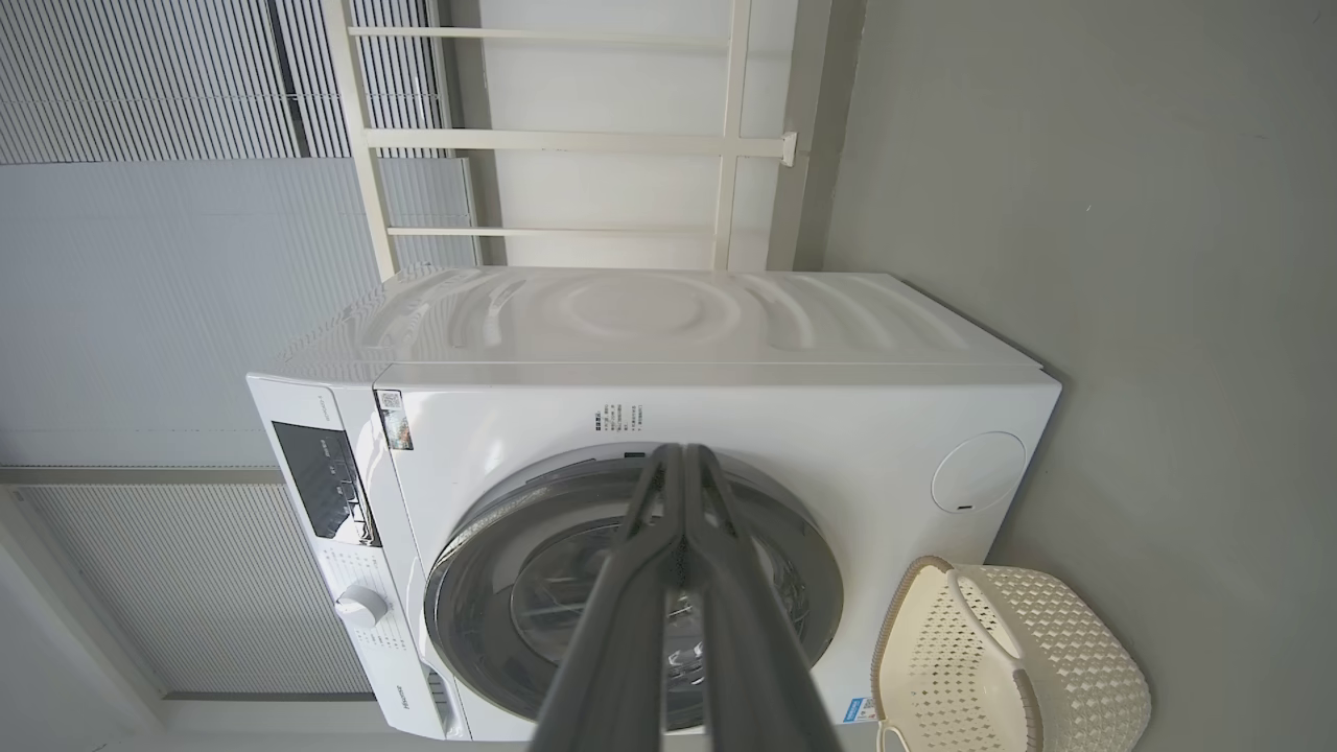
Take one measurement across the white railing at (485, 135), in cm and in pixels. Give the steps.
Real span ~ 74.6 cm
Opposite edges: (349, 139), (740, 128)
Apparent span = sqrt((740 - 349)**2 + (139 - 128)**2) = 391 px
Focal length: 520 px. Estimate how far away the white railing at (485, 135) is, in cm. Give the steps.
Distance = focal length * real span / apparent span = 520 * 74.6 / 391 = 99.2 cm
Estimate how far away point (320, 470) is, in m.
0.51
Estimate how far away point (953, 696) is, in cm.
60.1
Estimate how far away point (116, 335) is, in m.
1.20
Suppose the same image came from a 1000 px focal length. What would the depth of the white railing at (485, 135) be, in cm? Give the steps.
Distance = focal length * real span / apparent span = 1000 * 74.6 / 391 = 190.8 cm
